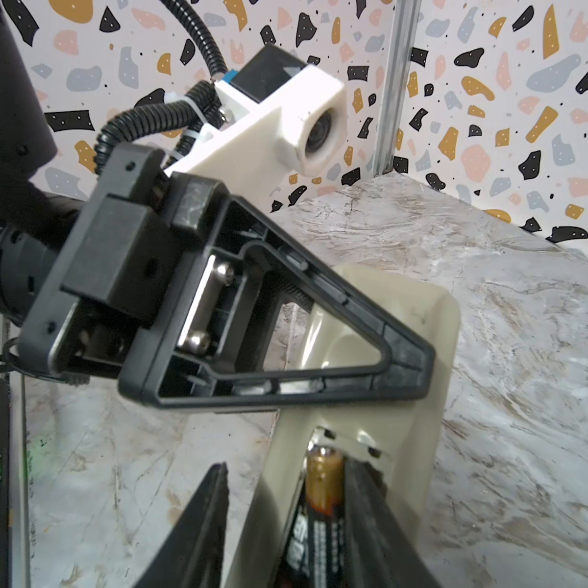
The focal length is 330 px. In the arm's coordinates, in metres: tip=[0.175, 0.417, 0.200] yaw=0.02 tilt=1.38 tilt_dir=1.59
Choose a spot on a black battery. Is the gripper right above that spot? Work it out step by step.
Black battery: pixel (324, 480)
Where the gripper would land: (282, 490)
Offset right in the picture ≈ 0.012 m
Offset up in the picture ≈ -0.003 m
Picture right, in the arm's axes = (cos(yaw), sin(yaw)) = (cos(0.02), sin(0.02)) = (1.000, 0.020)
Picture up, in the arm's axes = (-sin(yaw), cos(yaw)) = (-0.020, 1.000)
Move = offset right × picture right + offset up × picture up = 0.012 × (1.000, 0.020) + (-0.003) × (-0.020, 1.000) = (0.012, -0.003) m
Goal = tip + move = (0.175, 0.417) + (0.012, -0.003) = (0.187, 0.414) m
Distance to move = √(0.012² + (-0.003)²) = 0.012 m
Lined up (within 0.02 m)? 0.012 < 0.02, so yes
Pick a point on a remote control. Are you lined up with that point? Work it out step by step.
Remote control: pixel (392, 306)
Where the gripper would land: (282, 490)
Offset right in the picture ≈ 0.038 m
Offset up in the picture ≈ 0.038 m
Picture right, in the arm's axes = (cos(yaw), sin(yaw)) = (cos(0.02), sin(0.02)) = (1.000, 0.020)
Picture up, in the arm's axes = (-sin(yaw), cos(yaw)) = (-0.020, 1.000)
Move = offset right × picture right + offset up × picture up = 0.038 × (1.000, 0.020) + 0.038 × (-0.020, 1.000) = (0.037, 0.039) m
Goal = tip + move = (0.175, 0.417) + (0.037, 0.039) = (0.212, 0.456) m
Distance to move = √(0.037² + 0.039²) = 0.054 m
Lined up (within 0.02 m)? 0.054 ≥ 0.02, so no
